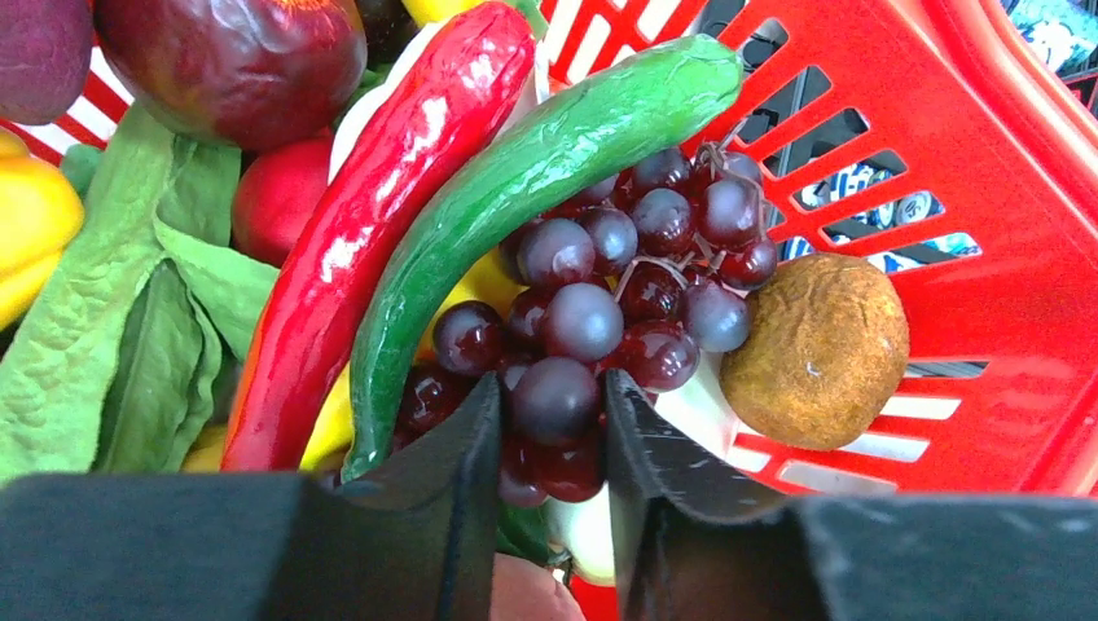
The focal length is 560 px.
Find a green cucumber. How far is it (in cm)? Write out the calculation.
Position in the image: (543, 141)
Edges: (351, 385), (694, 36)
Size in the image = √((694 − 351)² + (385 − 36)²) = 489 px
Physical size ≈ 13.1 cm
Depth = focal length × physical size / size in the image = 560 × 13.1 / 489 = 15.0 cm
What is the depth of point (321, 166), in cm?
20.1
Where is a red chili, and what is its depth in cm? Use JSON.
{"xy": [376, 221], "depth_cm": 13.8}
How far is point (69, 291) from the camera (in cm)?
18.1
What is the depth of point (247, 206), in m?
0.205
